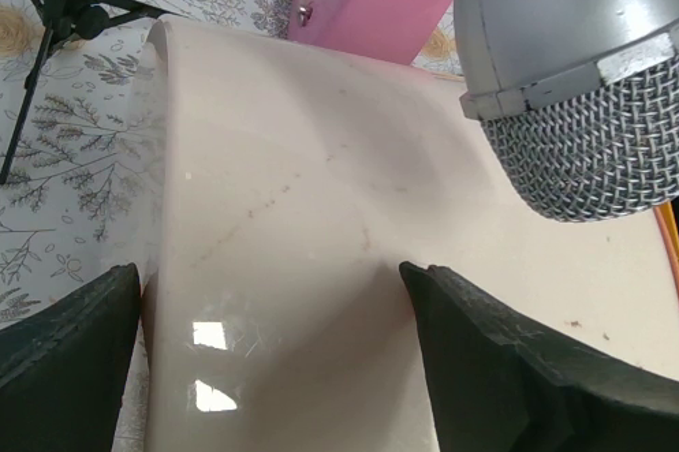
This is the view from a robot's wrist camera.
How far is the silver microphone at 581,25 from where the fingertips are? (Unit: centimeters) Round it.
9

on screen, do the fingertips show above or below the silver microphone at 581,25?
below

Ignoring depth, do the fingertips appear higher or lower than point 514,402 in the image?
higher

